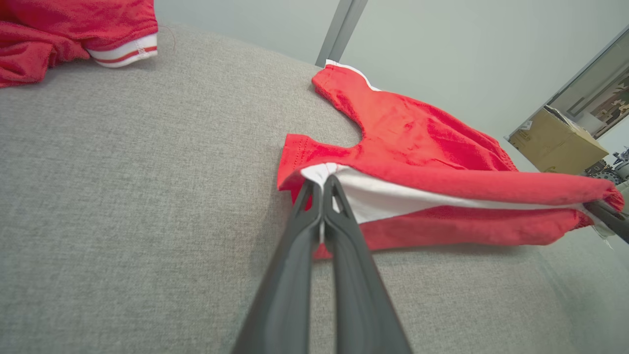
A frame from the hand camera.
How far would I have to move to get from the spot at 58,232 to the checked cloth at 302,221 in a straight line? This photo doesn't show any checked cloth.
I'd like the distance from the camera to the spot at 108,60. 7.1 inches
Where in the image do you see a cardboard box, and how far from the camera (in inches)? 556,143, 36.6 inches
